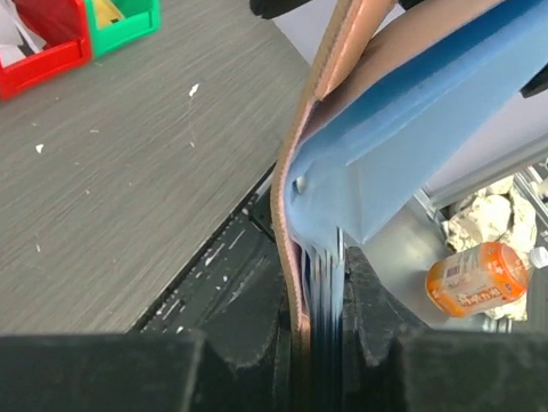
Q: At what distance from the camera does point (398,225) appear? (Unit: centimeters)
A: ~87.1 centimeters
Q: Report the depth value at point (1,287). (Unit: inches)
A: ~17.7 inches
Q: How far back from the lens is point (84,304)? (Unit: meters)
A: ~0.487 meters
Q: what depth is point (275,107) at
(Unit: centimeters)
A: ~78.8 centimeters
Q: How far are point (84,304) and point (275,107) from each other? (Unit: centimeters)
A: ~43.0 centimeters
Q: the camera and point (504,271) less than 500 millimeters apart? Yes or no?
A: no
